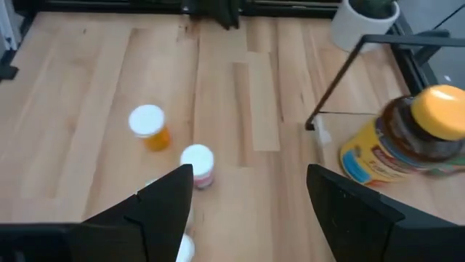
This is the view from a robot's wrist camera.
> Find the left/right offset of the orange bottle at <147, 126> relative to the tips of the gripper.
Options: 4.6in to the left | 4.6in to the right
4.6in to the left
> Advance the TCP 13in along its approach direction: would it remain short of the orange bottle at <147, 126>?
Options: No | Yes
No
